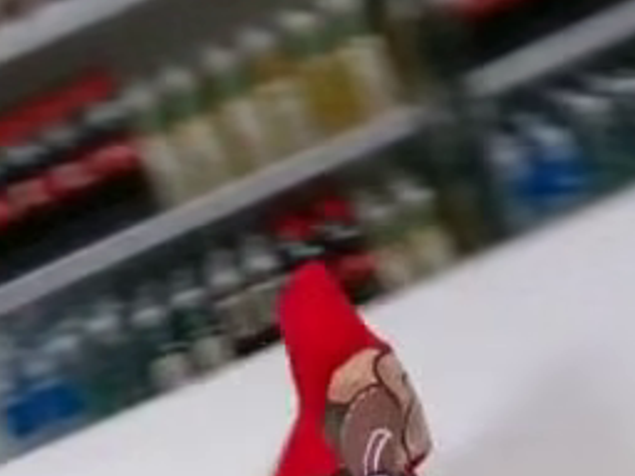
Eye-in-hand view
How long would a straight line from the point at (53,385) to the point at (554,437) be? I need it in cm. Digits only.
115.6
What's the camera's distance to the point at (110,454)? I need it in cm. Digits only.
58.0
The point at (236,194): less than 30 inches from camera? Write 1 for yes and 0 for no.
0
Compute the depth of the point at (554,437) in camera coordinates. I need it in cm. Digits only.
42.8
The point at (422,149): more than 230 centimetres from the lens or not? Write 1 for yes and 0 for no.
0
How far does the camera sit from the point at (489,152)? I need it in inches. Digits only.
52.2
